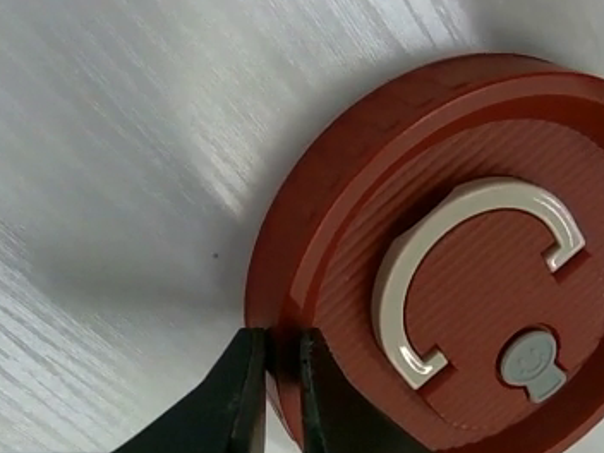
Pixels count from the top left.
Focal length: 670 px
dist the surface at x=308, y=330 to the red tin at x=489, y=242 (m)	0.05
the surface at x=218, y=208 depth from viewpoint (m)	0.14
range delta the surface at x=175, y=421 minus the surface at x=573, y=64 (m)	-0.07
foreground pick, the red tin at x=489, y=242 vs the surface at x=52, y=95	surface at x=52, y=95
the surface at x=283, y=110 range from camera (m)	0.14
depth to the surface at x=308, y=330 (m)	0.14
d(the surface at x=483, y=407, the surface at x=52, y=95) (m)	0.13
